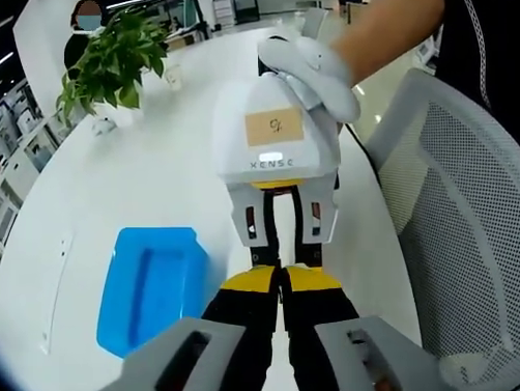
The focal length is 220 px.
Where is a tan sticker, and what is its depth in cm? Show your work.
Position in the image: (278, 126)
Edge pixels: (247, 130), (301, 123)
Size in pixels = sqrt((301 - 247)^2 + (130 - 123)^2) = 54 px
True size: about 2.4 cm
Distance from the camera = focal length * true size / size in pixels = 220 * 2.4 / 54 = 9.8 cm
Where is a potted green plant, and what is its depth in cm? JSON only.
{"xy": [131, 47], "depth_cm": 41.1}
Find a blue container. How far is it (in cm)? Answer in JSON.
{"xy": [155, 276], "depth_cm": 22.9}
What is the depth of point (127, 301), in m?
0.191
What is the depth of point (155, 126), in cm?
51.6
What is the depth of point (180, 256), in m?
0.249
